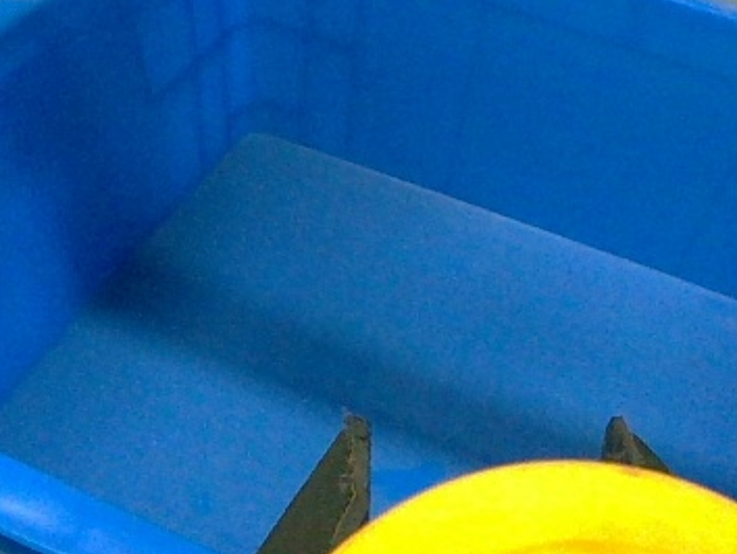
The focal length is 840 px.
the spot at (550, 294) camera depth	43.9 cm
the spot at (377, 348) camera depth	41.1 cm
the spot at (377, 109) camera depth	45.3 cm
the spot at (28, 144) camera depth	32.6 cm
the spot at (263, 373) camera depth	39.6 cm
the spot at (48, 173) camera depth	34.4 cm
